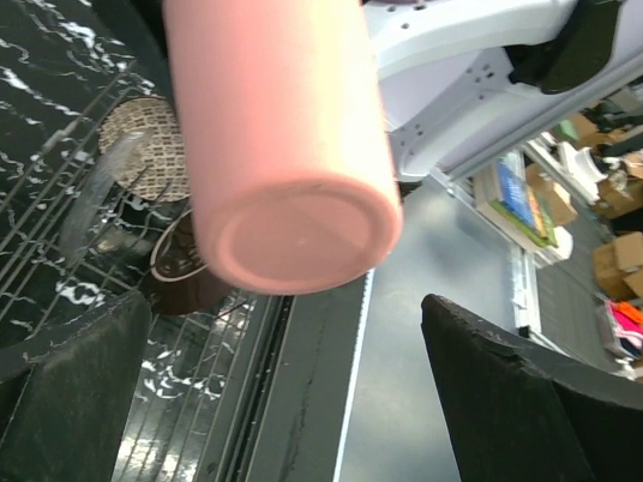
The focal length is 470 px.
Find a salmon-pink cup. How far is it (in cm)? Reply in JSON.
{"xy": [295, 200], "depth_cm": 12.6}
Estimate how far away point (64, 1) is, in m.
0.594
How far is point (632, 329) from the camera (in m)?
2.889
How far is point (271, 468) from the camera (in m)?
0.499
